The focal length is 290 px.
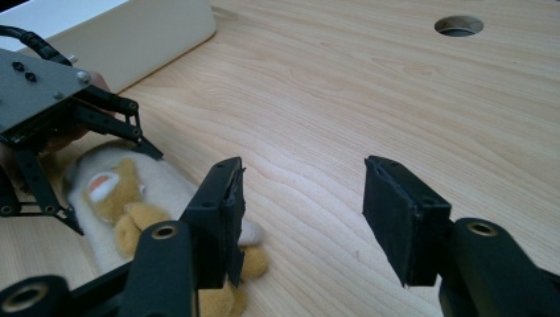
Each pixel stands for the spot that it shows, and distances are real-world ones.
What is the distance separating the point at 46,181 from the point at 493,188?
0.312 meters

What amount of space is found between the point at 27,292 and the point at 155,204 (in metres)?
0.160

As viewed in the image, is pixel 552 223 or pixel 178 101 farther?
pixel 178 101

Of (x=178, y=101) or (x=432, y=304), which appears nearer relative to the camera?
(x=432, y=304)

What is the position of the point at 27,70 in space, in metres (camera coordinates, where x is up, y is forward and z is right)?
(0.059, 0.191, -0.169)

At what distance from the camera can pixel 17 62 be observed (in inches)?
7.38

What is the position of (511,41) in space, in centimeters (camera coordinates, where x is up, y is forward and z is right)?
(12.0, 29.3, 23.9)

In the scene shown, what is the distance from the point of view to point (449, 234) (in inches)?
2.72

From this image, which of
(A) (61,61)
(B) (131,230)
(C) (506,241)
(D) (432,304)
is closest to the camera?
(C) (506,241)

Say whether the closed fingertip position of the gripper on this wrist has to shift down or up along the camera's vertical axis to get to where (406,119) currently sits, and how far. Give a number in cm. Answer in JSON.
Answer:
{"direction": "up", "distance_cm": 4.1}

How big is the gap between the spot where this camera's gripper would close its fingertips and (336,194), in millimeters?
113

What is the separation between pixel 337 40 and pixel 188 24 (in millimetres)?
205

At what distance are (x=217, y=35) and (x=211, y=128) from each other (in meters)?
0.214

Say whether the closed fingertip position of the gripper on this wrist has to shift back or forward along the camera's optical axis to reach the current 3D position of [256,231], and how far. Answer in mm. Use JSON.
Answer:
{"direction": "forward", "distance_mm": 92}

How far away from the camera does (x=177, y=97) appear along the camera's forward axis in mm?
350

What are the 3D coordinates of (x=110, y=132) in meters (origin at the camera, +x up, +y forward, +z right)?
(0.021, 0.235, -0.139)

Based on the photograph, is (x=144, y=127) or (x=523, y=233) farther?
(x=144, y=127)

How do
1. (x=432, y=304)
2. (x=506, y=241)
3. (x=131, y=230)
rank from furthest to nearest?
(x=131, y=230) > (x=432, y=304) > (x=506, y=241)

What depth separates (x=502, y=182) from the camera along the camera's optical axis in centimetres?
19.9

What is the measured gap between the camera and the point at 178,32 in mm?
392

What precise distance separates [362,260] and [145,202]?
0.508 feet

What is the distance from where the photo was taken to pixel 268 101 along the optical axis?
12.13 inches

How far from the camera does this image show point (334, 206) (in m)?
0.212

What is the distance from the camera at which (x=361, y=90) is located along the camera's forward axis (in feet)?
0.951

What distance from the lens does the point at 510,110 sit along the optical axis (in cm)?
23.8

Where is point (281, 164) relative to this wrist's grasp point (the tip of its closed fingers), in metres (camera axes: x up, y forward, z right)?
(0.001, 0.135, -0.007)

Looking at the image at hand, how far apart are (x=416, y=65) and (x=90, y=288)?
32.5 centimetres
